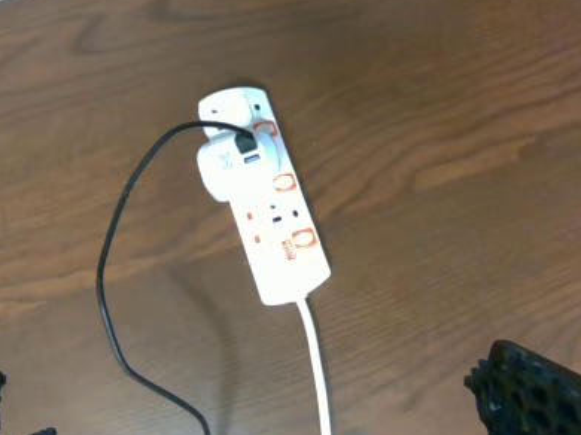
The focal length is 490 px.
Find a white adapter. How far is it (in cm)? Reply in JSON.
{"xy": [249, 178], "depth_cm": 41.1}
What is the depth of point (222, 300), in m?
0.449
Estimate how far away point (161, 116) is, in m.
0.494
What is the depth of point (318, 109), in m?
0.476
